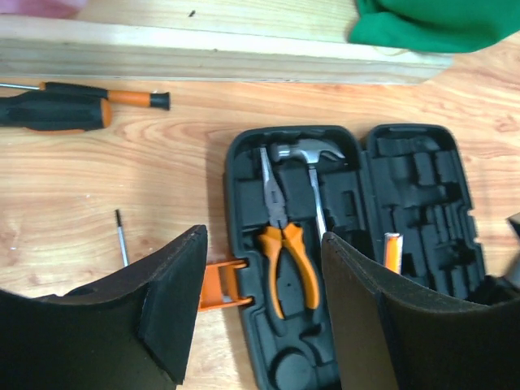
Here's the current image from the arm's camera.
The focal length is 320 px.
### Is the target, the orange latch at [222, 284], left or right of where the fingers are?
left

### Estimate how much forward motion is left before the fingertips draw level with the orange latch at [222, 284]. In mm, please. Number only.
34

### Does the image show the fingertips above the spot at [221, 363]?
yes

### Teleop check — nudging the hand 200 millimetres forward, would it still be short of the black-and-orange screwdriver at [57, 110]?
no

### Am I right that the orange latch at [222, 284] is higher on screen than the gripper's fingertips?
no

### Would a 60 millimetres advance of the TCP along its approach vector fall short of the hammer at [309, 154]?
yes

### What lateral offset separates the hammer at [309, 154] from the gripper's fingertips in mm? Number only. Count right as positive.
39

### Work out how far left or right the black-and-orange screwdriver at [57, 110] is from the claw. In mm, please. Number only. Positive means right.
-146

